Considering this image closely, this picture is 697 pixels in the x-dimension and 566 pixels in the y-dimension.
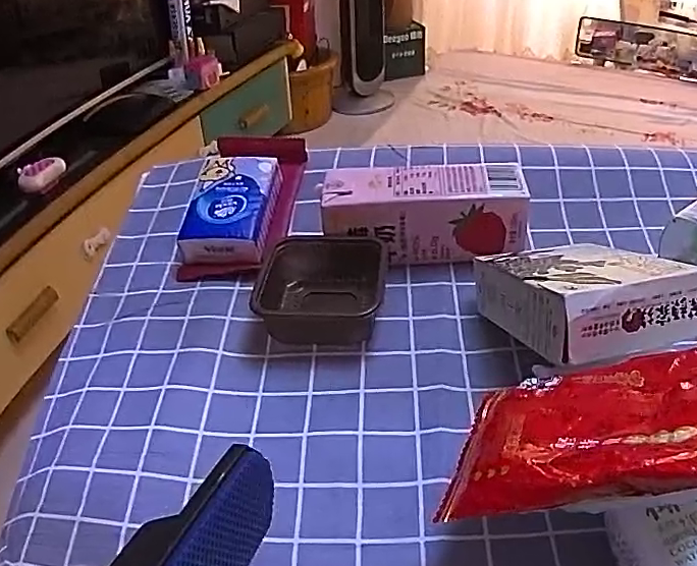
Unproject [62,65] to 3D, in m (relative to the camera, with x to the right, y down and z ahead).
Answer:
(-0.827, -0.576, 1.544)

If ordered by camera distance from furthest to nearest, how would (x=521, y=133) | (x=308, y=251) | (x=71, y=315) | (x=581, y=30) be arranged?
(x=581, y=30)
(x=521, y=133)
(x=71, y=315)
(x=308, y=251)

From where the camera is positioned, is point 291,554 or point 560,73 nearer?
point 291,554

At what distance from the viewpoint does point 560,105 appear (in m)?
1.915

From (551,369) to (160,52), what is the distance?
1.920m

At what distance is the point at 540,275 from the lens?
26.5cm

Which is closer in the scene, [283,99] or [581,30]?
[283,99]

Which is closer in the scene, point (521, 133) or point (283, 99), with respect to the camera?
point (521, 133)

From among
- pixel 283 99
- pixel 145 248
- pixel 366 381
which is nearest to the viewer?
pixel 366 381

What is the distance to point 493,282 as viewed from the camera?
30.5 centimetres

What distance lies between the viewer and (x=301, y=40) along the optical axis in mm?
2213

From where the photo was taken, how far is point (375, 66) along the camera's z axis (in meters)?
2.406

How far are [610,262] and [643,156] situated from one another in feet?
0.649

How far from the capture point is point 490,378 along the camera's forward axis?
0.300m

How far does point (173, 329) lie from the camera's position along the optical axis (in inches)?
13.91

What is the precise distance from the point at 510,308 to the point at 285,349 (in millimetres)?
121

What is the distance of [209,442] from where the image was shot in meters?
0.288

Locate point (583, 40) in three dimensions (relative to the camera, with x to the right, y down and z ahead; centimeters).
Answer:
(91.7, -100.7, 230.1)

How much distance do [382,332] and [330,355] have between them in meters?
0.031

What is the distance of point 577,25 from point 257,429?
256.5 centimetres

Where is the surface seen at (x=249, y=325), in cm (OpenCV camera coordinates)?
(-5.7, 2.3, 35.1)

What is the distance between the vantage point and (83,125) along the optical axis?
5.175 ft

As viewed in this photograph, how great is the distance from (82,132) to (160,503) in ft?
4.979
